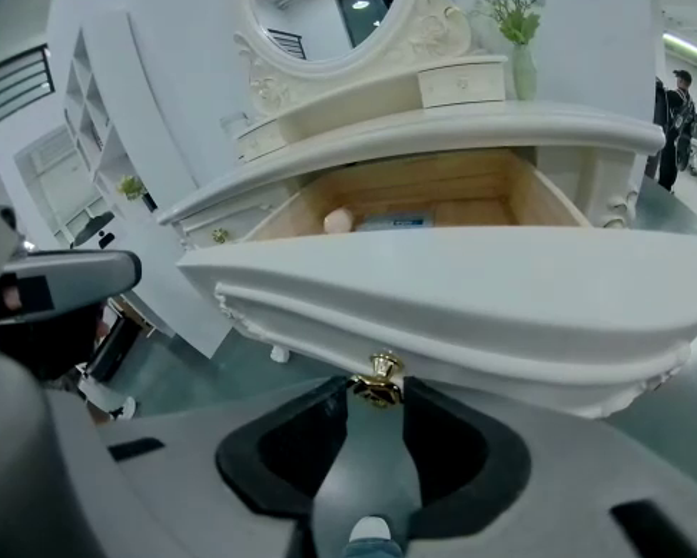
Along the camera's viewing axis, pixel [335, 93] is 16 inches out.
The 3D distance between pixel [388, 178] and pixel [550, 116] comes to 9 inches.
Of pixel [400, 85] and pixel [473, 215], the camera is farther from pixel [400, 85].
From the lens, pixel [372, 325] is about 4 inches away.
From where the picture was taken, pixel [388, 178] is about 12 inches away.
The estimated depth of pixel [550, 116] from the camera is 4 inches.
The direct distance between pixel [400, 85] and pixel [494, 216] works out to 15 inches.
